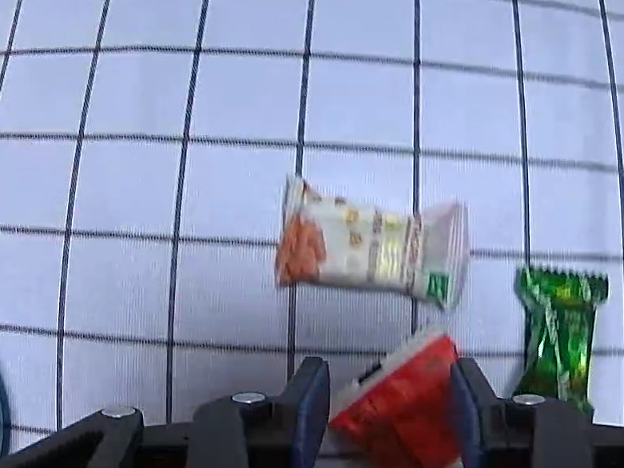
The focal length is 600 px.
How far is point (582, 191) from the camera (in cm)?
22.0
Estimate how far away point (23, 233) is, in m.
0.185
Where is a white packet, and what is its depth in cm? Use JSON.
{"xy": [337, 240], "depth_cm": 18.9}
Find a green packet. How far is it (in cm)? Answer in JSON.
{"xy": [558, 302], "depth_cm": 19.6}
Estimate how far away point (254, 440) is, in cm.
9.6
